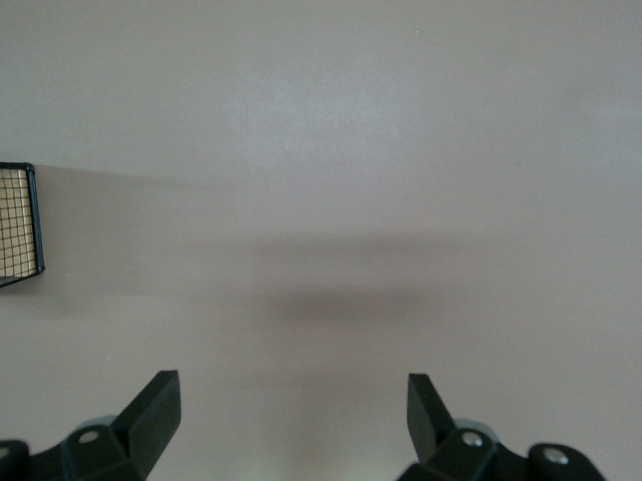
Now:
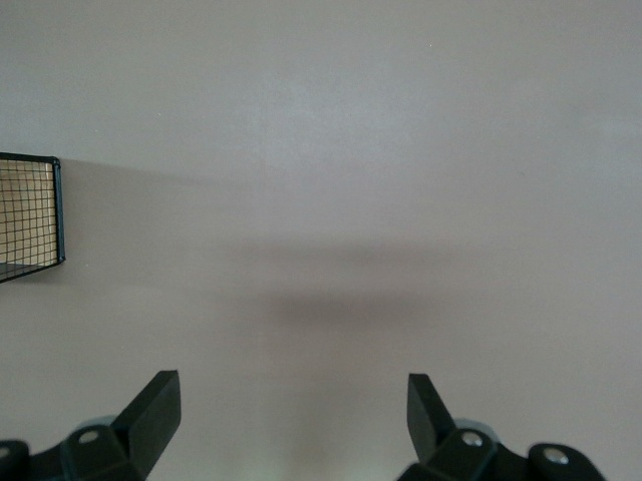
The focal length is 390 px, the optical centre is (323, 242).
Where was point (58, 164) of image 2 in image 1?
[32, 171]
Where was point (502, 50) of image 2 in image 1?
[491, 34]
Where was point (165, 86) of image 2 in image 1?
[139, 85]
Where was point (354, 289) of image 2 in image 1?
[345, 290]
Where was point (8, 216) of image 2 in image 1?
out of view
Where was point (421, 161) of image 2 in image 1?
[411, 155]
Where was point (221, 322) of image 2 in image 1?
[208, 328]
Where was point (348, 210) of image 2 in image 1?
[336, 209]
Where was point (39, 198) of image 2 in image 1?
[12, 207]
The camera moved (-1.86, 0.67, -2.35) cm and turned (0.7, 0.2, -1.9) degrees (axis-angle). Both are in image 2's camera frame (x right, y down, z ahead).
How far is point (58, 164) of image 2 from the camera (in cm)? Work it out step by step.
In image 1: (32, 171)
Lens distortion: small
Corrected for the turn = (32, 171) rotated by (-0.7, -0.2, 1.9) degrees = (33, 166)
Parallax in x = 33 - 58 = -25 px
Pixels from centre = 33 - 323 = -290 px
Depth = (focal length · move right - pixels from centre · move ahead) / parallax = (390 · (-1.86) - (-290) · (-2.35)) / (-25) = (-725.4 - 681.5) / (-25) = -1406.9 / (-25) = 56.3 cm
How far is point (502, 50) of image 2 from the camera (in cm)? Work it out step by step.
In image 1: (491, 34)
Lens distortion: small
Corrected for the turn = (491, 34) rotated by (-0.7, -0.2, 1.9) degrees = (495, 46)
Parallax in x = 495 - 502 = -7 px, too small to triangulate
Depth ≈ 52.6 cm
